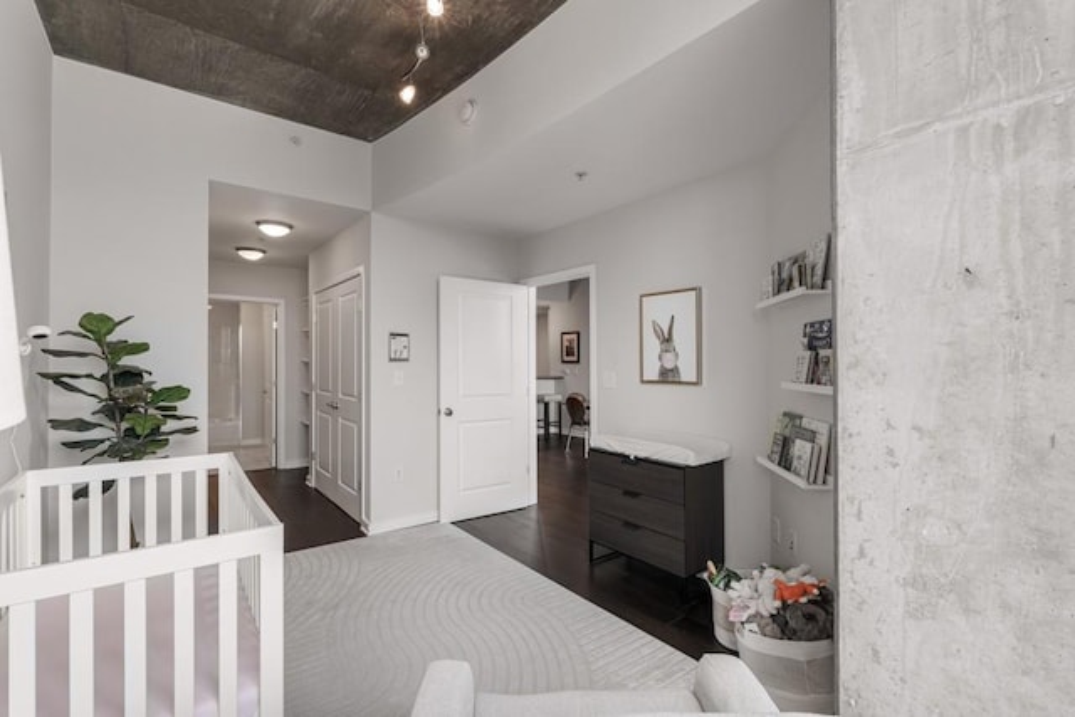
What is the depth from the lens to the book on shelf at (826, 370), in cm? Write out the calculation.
Edge pixels: (825, 349), (824, 386)
True size across the view ≈ 14.6 cm
Size in the image = √((825 − 824)² + (386 − 349)²) = 37 px
Focal length ≈ 500 px
Depth = focal length × true size / size in the image = 500 × 14.6 / 37 = 197.3 cm
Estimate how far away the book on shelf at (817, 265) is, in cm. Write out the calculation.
Edge pixels: (825, 234), (819, 289)
True size across the view ≈ 22.2 cm
Size in the image = √((825 − 819)² + (289 − 234)²) = 55 px
Depth = focal length × true size / size in the image = 500 × 22.2 / 55 = 201.8 cm
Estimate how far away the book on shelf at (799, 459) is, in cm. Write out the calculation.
Edge pixels: (803, 440), (797, 476)
True size across the view ≈ 15.5 cm
Size in the image = √((803 − 797)² + (476 − 440)²) = 36 px
Depth = focal length × true size / size in the image = 500 × 15.5 / 36 = 215.3 cm
